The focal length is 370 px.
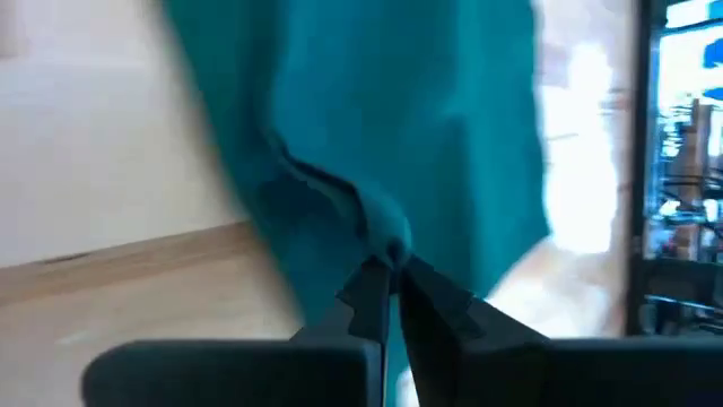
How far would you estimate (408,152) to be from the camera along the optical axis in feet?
0.56

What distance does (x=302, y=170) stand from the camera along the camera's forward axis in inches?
4.88

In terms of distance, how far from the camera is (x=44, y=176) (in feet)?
0.27

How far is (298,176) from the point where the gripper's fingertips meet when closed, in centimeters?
4.5

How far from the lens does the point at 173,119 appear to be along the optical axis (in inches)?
3.97

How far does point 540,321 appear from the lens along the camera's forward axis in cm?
28.7

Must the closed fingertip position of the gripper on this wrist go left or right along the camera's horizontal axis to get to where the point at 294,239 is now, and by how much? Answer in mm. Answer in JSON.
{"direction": "left", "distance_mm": 35}

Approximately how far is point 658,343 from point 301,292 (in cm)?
11.1

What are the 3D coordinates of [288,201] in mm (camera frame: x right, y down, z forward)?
(-26, -2, 125)

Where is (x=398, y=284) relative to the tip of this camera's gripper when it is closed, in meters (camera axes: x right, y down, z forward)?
(-0.002, 0.000, -0.019)

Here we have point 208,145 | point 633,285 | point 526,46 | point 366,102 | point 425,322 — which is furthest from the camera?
point 633,285

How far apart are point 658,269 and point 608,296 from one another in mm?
114

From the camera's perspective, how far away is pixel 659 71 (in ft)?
1.51

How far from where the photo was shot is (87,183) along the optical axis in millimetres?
88

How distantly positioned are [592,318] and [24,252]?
17.73 inches

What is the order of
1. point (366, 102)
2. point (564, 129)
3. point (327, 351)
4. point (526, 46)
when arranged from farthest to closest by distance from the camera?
point (564, 129) → point (526, 46) → point (366, 102) → point (327, 351)

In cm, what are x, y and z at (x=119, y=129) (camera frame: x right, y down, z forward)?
(-6.3, -2.0, 9.2)

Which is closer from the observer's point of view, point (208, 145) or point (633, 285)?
point (208, 145)

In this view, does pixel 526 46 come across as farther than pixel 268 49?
Yes

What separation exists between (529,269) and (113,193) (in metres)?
0.26

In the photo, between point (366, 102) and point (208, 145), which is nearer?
point (208, 145)

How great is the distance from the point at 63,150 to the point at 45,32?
2.7 cm

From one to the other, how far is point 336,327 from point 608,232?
443mm

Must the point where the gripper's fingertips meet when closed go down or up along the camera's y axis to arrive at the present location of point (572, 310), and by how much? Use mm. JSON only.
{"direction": "down", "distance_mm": 76}

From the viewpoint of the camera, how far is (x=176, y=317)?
10.4 cm

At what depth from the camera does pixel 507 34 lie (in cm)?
22.4

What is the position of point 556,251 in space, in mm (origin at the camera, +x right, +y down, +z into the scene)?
(160, 37, 303)
